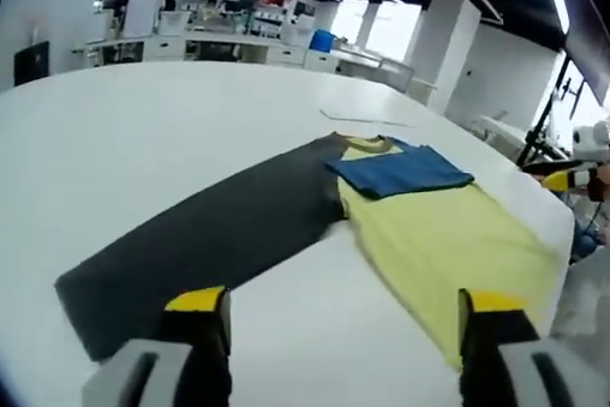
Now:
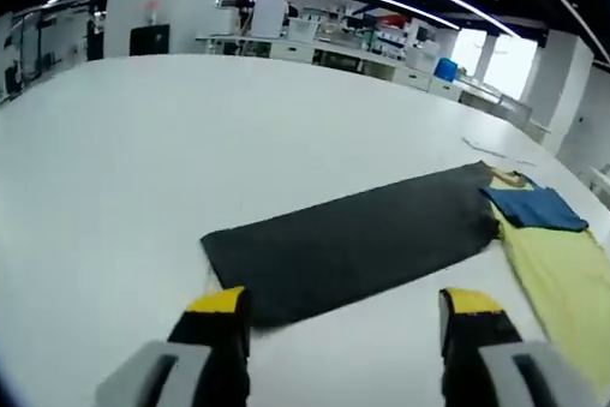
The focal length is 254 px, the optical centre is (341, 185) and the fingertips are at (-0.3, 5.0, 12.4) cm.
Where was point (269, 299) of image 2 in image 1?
[111, 330]
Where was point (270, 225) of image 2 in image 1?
[120, 244]
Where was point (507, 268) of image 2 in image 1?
[355, 251]
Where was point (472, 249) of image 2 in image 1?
[308, 237]
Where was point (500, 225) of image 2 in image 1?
[343, 203]
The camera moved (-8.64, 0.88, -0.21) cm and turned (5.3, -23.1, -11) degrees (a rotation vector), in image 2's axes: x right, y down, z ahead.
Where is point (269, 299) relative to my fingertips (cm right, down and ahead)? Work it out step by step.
In image 1: (111, 330)
Lens distortion: too large to triangulate
Depth ≈ 15.5 cm
Right of the camera ≈ -4.9 cm
Down from the camera ≈ 7.7 cm
Offset = (right, down, depth) - fingertips = (-4.9, 7.7, 15.5) - (-0.3, 5.0, 12.4) = (-4.6, 2.7, 3.1) cm
If I closed now, would that point be between the fingertips? no
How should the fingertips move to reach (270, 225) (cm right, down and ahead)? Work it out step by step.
In image 1: (120, 244)
Lens distortion: too large to triangulate
Depth ≈ 21.2 cm
Right of the camera ≈ -6.1 cm
Down from the camera ≈ 3.4 cm
Offset = (right, down, depth) - fingertips = (-6.1, 3.4, 21.2) - (-0.3, 5.0, 12.4) = (-5.8, -1.6, 8.8) cm
If I closed now, would that point be between the fingertips? no
